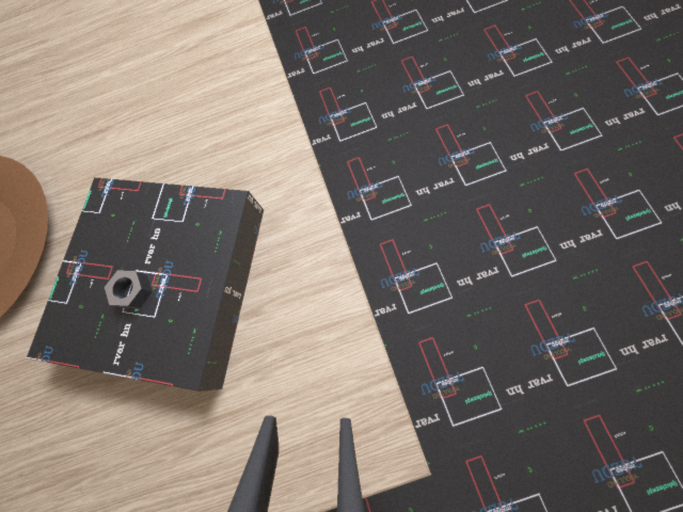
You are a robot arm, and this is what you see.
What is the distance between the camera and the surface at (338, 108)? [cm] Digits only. 117.5
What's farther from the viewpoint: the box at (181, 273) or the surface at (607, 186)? surface at (607, 186)
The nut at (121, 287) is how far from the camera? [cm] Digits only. 35.5
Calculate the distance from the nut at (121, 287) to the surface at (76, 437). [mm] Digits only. 162
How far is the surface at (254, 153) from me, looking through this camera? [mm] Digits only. 445
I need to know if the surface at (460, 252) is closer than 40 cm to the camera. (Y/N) N
